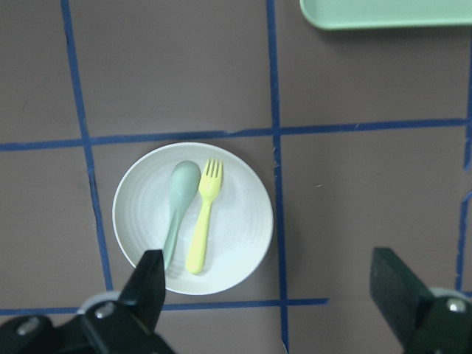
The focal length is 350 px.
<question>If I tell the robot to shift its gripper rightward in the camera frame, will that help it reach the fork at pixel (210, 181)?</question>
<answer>No.</answer>
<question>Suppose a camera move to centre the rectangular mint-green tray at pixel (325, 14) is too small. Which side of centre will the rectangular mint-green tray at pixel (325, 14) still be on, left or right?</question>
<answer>Right.</answer>
